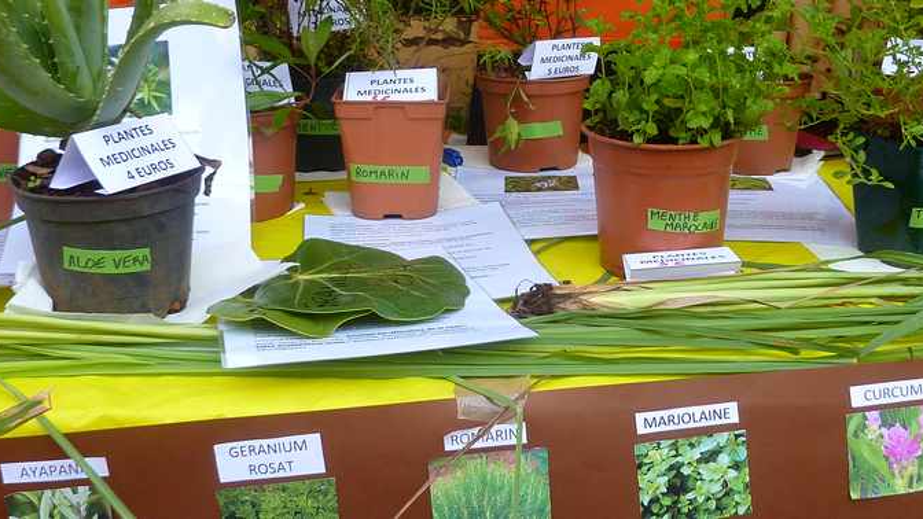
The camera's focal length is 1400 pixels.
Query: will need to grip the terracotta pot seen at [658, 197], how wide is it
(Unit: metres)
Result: Close to 0.105 metres.
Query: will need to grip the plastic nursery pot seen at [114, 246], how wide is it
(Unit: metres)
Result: Close to 0.109 metres.
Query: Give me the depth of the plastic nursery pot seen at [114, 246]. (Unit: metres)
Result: I'd say 0.959 metres.
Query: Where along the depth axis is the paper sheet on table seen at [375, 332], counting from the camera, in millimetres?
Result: About 922 millimetres from the camera.
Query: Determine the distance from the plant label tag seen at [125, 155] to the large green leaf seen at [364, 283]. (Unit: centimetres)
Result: ~18.5 centimetres
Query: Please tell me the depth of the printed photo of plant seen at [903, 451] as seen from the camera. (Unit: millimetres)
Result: I'd estimate 924 millimetres.
